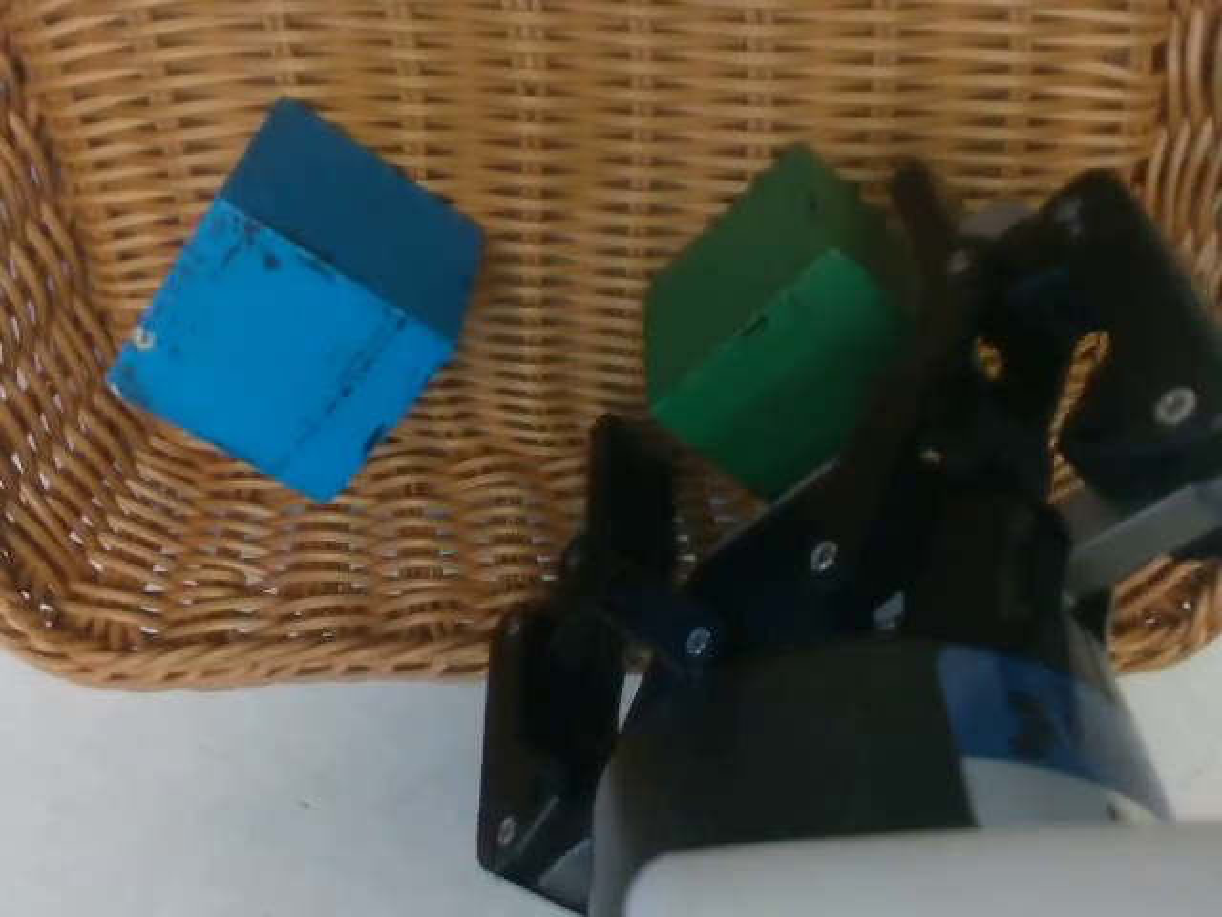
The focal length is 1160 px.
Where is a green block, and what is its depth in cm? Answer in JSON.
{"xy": [764, 354], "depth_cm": 22.1}
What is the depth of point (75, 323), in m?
0.266
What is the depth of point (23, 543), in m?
0.261
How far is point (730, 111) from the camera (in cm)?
24.6
